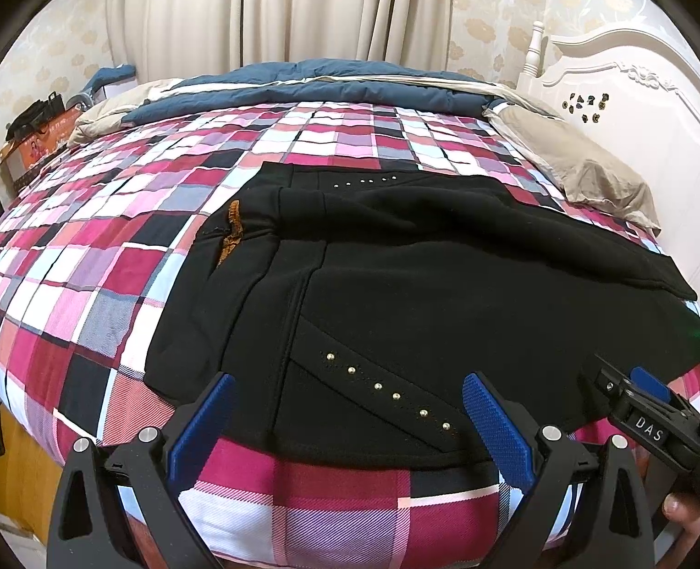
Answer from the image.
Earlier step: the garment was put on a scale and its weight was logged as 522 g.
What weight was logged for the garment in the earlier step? The logged weight was 522 g.
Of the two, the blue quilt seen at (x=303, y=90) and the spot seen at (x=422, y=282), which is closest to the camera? The spot seen at (x=422, y=282), by the look of it.
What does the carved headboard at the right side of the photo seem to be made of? It seems to be made of wood that has been painted white.
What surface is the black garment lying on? It is lying on a bed covered with a multicoloured checked sheet.
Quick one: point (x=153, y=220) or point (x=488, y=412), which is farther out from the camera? Point (x=153, y=220), I'd say.
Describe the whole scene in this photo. A black garment with rows of small metallic studs is spread out on a bed with a checked cover in pink, dark red, white, blue and black. Folded blue bedding lies at the far side, with beige pillows, pale curtains and floral wallpaper around it. Black gripper fingers with blue pads reach in from the bottom edge, and part of a hand shows at the lower right.
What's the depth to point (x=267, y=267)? About 21.4cm from the camera.
